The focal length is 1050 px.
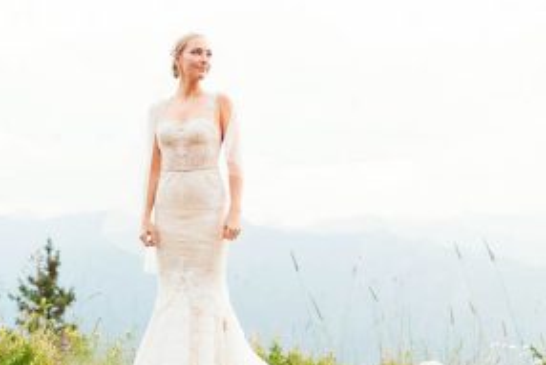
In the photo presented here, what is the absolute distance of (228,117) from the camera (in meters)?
8.89

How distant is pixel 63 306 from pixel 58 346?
8.92 m

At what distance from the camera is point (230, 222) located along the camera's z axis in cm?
869

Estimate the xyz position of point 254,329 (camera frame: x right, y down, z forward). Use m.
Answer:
(-0.22, 1.69, 12.11)

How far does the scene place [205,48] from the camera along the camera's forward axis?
873 cm

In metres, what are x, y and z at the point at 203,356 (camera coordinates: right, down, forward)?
(-0.57, 1.42, 8.56)

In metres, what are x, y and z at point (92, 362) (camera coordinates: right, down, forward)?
(-1.96, 1.95, 11.32)

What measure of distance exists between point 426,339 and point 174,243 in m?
3.66

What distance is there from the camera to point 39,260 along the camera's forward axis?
13.3 m

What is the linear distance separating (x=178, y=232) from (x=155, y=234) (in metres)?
0.26

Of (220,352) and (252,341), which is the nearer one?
(220,352)

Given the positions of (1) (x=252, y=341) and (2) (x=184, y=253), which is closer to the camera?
(2) (x=184, y=253)

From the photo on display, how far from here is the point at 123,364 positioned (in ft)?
37.4

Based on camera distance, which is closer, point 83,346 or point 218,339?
point 218,339

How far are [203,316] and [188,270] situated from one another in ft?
1.31

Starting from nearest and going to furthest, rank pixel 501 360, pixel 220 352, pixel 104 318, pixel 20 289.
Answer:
pixel 220 352
pixel 501 360
pixel 104 318
pixel 20 289

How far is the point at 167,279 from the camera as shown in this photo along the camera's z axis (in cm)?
881

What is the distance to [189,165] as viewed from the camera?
8700 millimetres

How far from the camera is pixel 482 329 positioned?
10701mm

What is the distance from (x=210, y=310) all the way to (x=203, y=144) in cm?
138

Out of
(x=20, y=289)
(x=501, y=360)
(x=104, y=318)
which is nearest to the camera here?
(x=501, y=360)

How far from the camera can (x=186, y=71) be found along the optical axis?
8758 mm

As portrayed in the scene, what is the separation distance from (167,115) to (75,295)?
1303 centimetres
